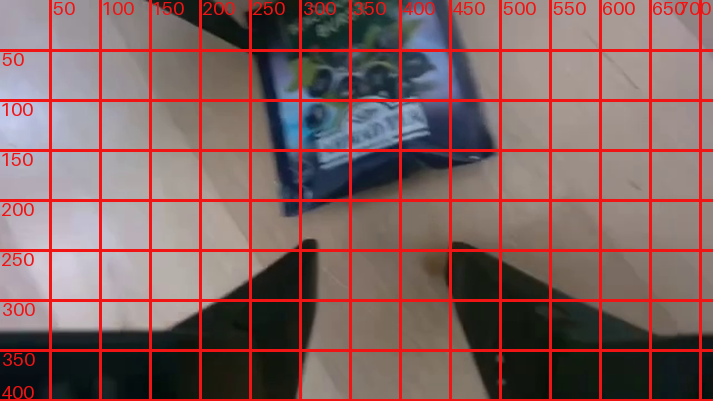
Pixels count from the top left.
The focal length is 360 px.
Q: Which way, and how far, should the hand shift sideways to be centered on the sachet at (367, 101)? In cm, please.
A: Left: 0.7 centimeters
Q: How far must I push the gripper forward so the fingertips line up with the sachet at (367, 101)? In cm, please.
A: Roughly 0.8 centimeters
